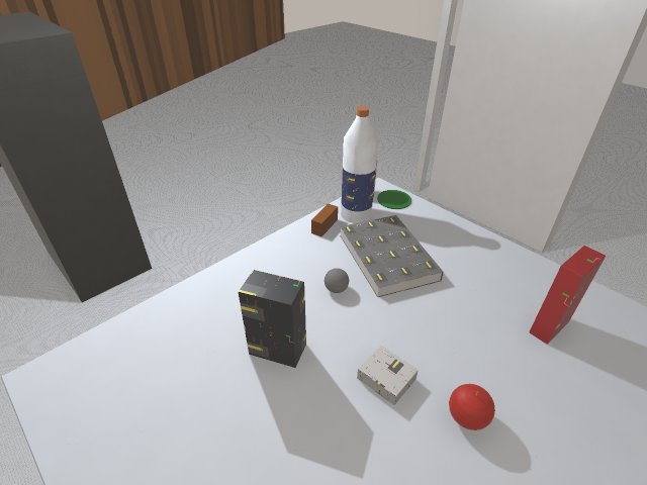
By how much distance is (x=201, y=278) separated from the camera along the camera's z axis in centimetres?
99.7

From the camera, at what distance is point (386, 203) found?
1.244m

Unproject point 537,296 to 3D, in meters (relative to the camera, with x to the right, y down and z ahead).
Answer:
(0.487, 0.123, 0.954)

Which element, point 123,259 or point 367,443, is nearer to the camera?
point 367,443

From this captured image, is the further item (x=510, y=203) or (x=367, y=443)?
(x=510, y=203)

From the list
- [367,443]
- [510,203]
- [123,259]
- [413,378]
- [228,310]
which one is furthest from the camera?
[510,203]

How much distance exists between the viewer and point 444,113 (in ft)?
7.234

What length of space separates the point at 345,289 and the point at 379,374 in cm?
23.2

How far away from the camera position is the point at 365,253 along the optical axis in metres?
1.024

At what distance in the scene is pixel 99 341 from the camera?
2.797 feet

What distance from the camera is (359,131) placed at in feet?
3.350

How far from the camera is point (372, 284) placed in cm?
96.8

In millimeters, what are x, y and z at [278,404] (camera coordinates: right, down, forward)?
(-80, 288, 745)

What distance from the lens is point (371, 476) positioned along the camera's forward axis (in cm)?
65.2

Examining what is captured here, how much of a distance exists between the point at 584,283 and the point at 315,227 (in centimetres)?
61.7

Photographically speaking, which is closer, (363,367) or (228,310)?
(363,367)

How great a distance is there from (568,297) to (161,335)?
0.794 m

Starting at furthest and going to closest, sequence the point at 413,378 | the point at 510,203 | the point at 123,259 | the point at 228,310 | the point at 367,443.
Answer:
the point at 510,203 → the point at 123,259 → the point at 228,310 → the point at 413,378 → the point at 367,443

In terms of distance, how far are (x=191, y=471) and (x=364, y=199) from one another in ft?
2.422

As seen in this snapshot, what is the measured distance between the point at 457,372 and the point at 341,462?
0.281m

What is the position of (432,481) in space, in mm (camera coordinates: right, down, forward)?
(168, 369, 646)

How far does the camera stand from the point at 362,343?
85.1 cm

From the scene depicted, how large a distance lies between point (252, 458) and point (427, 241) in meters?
0.679
